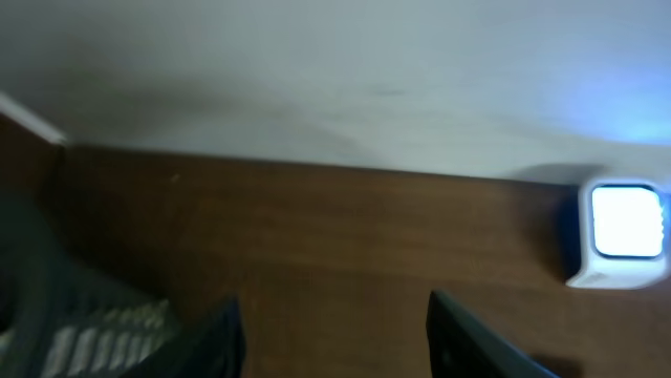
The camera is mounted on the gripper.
As the wrist camera sees it, which direction, left or right, brings the gripper toward contact with the white barcode scanner?
right
From the camera's view, which side of the gripper is the white barcode scanner on, right or left?
right
Moving sideways, through which edge could the grey gridded basket near (89, 326) leave the frame only after the longer trip: right or left?
right
